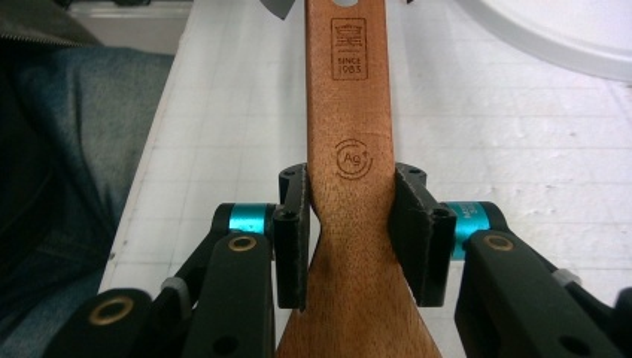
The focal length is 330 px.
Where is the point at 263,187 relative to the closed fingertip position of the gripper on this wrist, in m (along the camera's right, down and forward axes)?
(-0.034, -0.002, 0.040)

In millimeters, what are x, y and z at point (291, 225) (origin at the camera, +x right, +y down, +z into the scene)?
(-5, 10, 69)

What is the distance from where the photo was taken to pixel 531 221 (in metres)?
0.140

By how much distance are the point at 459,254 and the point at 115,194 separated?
0.272 m

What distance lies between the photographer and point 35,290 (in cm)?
22.0

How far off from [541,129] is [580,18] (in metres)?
0.083

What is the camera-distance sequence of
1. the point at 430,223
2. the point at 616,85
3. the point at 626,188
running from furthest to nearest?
the point at 616,85
the point at 626,188
the point at 430,223

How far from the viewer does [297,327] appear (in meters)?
0.081

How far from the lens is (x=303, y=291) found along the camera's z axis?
7.2cm

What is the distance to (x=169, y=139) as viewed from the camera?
16.8cm

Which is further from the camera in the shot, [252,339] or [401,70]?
[401,70]

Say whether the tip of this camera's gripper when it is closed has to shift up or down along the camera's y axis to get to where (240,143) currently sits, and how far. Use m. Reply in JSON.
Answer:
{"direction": "up", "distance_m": 0.024}

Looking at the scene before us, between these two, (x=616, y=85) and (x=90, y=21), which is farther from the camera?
(x=90, y=21)

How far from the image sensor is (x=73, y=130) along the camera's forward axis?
258mm

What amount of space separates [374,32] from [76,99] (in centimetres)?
27.7

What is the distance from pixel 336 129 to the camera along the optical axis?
0.086 metres

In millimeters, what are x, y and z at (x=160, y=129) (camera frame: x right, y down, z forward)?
(-82, -26, 171)

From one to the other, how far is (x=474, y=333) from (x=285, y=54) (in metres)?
0.177

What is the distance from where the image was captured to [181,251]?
138 millimetres

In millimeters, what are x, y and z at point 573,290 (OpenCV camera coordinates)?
(48, 21, 60)

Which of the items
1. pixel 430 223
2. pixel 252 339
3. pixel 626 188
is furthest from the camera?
pixel 626 188

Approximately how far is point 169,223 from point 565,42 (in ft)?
0.746

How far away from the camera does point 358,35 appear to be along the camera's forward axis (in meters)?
0.091

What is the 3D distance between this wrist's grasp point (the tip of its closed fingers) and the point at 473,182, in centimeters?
7.4

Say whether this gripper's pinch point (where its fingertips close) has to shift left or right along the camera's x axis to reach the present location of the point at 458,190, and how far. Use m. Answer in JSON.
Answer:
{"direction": "right", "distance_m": 0.057}

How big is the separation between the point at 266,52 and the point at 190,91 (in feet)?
0.168

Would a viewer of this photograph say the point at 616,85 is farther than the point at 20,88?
No
